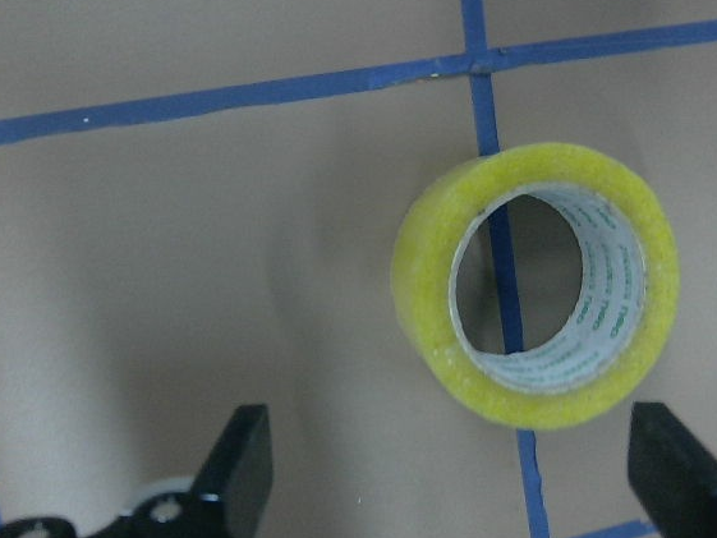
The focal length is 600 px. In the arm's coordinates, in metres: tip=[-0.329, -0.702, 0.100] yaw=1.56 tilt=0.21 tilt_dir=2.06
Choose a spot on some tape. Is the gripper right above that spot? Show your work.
Tape: pixel (557, 385)
Where the gripper would land: (389, 335)
Gap right in the picture: about 0.061 m
Gap up in the picture: about -0.014 m
Picture right, in the arm's axes = (cos(yaw), sin(yaw)) = (cos(1.56), sin(1.56)) = (0.011, 1.000)
Picture up, in the arm's axes = (-sin(yaw), cos(yaw)) = (-1.000, 0.011)
Move = gap right * picture right + gap up * picture up = 0.061 * (0.011, 1.000) + (-0.014) * (-1.000, 0.011) = (0.015, 0.061) m
Target = tip + move = (-0.329, -0.702) + (0.015, 0.061) = (-0.314, -0.641) m
Distance to move = sqrt(0.015^2 + 0.061^2) = 0.063 m
Lined up (within 0.02 m)? 0.063 >= 0.02, so no
